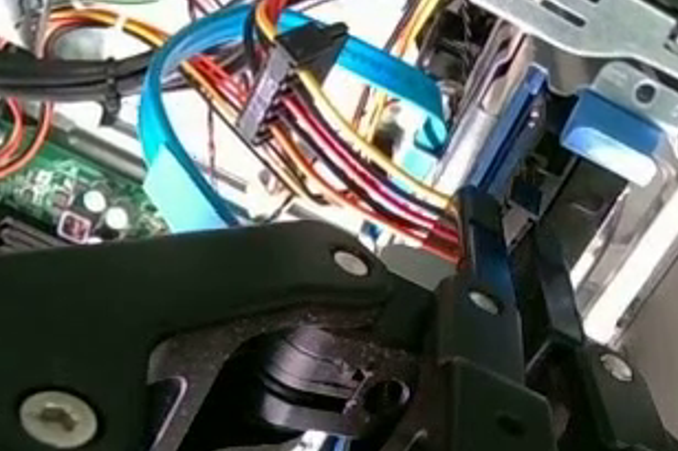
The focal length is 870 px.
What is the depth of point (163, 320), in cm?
8.6
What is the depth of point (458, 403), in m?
0.094
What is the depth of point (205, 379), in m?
0.096
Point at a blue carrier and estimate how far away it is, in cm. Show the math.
Location: (584, 119)
Edges: (568, 115), (656, 159)
Apparent size = sqrt((656 - 568)^2 + (159 - 115)^2) = 98 px
Physical size: about 1.7 cm
Depth = focal length * physical size / apparent size = 870 * 1.7 / 98 = 15.1 cm
